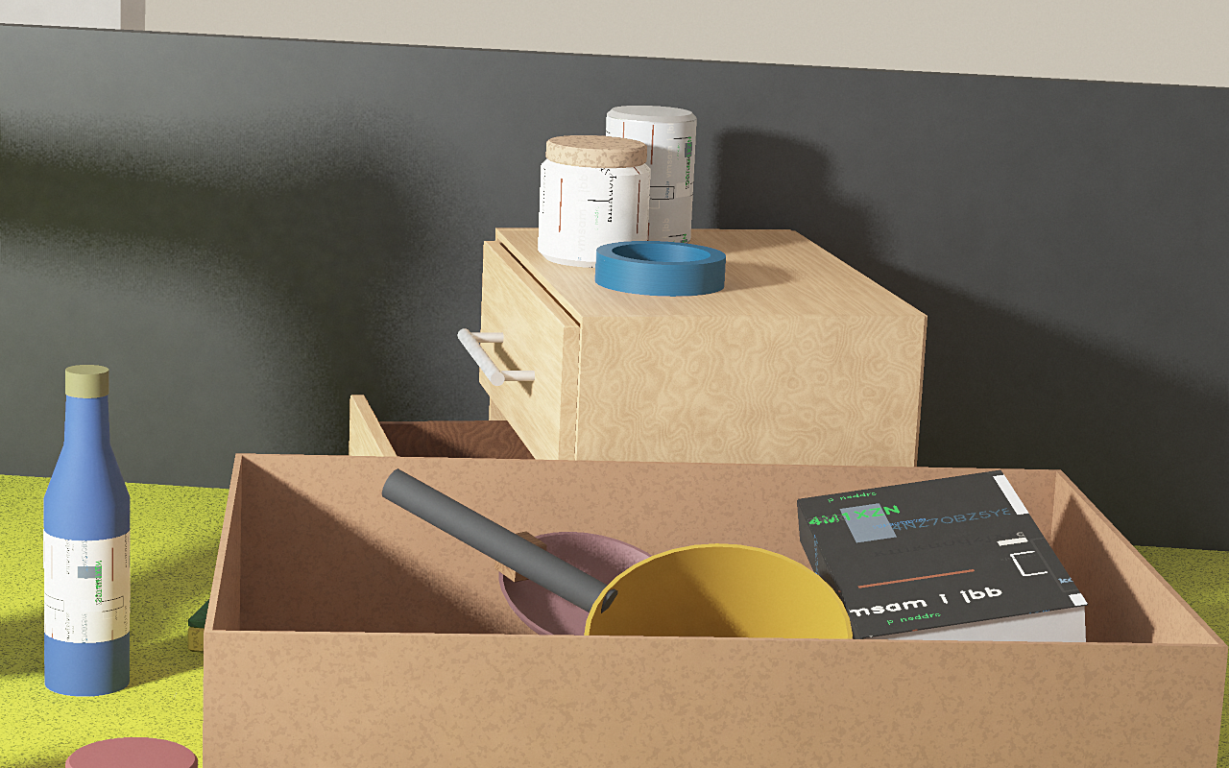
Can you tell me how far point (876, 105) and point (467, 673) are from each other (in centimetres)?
93.6

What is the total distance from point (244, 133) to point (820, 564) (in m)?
0.813

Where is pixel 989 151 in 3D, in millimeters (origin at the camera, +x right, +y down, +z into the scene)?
(324, -201, 2358)

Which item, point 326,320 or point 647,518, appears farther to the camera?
point 326,320

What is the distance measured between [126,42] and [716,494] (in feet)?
2.475

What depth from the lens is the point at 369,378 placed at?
2444mm

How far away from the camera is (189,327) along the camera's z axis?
244.5cm

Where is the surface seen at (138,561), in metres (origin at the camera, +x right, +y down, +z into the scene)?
(-0.393, 0.146, 2.251)

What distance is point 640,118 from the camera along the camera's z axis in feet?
7.249

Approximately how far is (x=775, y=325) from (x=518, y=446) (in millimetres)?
403

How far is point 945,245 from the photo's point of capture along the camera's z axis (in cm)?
237.9

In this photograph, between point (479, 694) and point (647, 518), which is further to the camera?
point (647, 518)

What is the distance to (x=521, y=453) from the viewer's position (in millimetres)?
2332

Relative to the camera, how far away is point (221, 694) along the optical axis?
5.130 ft

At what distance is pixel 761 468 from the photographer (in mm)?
1974

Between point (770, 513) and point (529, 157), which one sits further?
point (529, 157)

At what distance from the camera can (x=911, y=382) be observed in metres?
2.027
